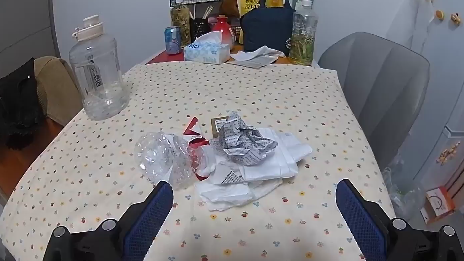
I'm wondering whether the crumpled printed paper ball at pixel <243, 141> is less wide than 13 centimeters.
Yep

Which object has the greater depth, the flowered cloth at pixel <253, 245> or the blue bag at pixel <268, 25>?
The blue bag

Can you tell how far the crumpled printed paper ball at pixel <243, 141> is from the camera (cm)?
Around 23.9 centimeters

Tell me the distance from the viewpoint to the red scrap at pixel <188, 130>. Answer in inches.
Around 13.6 inches

